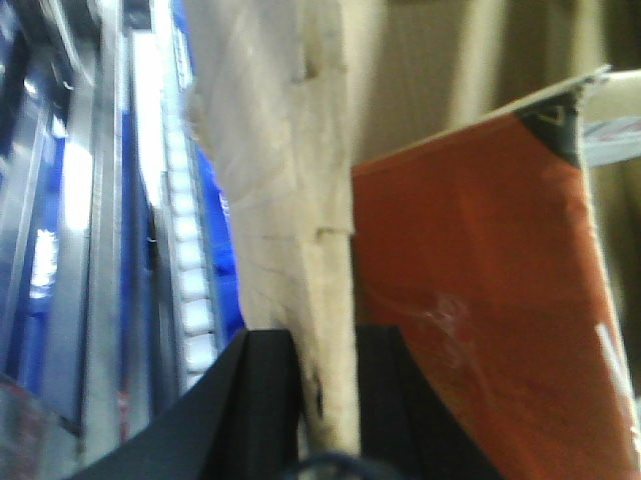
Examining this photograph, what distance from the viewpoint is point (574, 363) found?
0.452 feet

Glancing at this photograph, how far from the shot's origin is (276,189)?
0.095 m

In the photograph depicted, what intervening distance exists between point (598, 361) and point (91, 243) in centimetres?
42.4

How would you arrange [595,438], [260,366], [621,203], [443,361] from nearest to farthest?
1. [260,366]
2. [595,438]
3. [443,361]
4. [621,203]

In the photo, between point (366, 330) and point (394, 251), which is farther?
point (394, 251)

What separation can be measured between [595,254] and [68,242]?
1.446 ft

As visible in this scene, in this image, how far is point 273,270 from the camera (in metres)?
0.110

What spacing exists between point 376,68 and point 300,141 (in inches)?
9.42

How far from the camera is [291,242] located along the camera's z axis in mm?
87

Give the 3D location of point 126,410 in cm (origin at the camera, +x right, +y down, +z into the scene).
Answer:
(-13.9, 14.7, 37.9)

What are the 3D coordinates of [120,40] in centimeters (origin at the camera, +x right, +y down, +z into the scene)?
(-24.6, -23.1, 65.0)

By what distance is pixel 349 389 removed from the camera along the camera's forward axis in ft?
0.247

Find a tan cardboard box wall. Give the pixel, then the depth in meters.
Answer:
(289, 200), 0.086 meters

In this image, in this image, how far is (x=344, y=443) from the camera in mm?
73

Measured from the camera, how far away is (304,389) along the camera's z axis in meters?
0.087

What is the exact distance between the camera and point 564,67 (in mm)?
330

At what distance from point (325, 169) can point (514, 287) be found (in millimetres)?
100

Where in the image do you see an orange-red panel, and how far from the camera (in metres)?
(482,320), 0.177 metres
